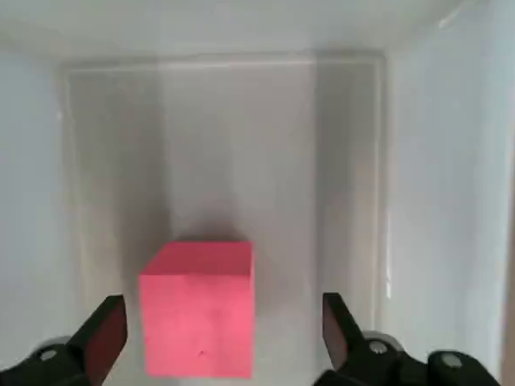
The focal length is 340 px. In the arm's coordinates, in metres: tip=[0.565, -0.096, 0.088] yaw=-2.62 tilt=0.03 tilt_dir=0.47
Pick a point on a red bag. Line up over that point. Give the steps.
Red bag: pixel (198, 306)
Where the gripper would land: (229, 283)
Offset right in the picture ≈ -0.016 m
Offset up in the picture ≈ -0.012 m
Picture right, in the arm's axes = (cos(yaw), sin(yaw)) = (cos(-2.62), sin(-2.62)) = (-0.867, -0.498)
Picture up, in the arm's axes = (-sin(yaw), cos(yaw)) = (0.498, -0.867)
Move = offset right × picture right + offset up × picture up = -0.016 × (-0.867, -0.498) + (-0.012) × (0.498, -0.867) = (0.008, 0.018) m
Goal = tip + move = (0.565, -0.096) + (0.008, 0.018) = (0.573, -0.078) m
Length of the move = √(0.008² + 0.018²) = 0.01970 m
Lined up to begin with (within 0.02 m)? 0.01970 < 0.02, so yes
